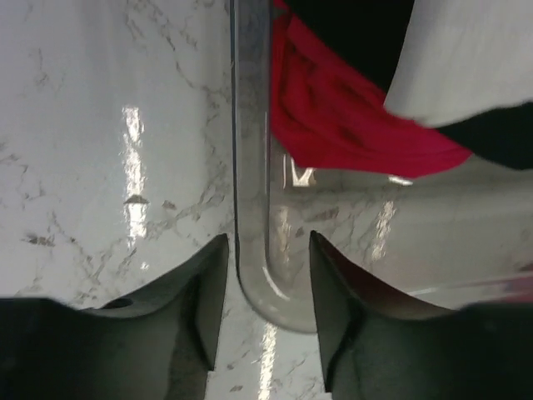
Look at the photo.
Is the red cloth near (330, 120) left or right of the robot hand?
Relative to the end effector, the red cloth near (330, 120) falls on the right.

If I'm looking through this camera, how far away is the red cloth near (330, 120)?
Relative to the camera, the red cloth near (330, 120) sits at a depth of 17.5 cm.

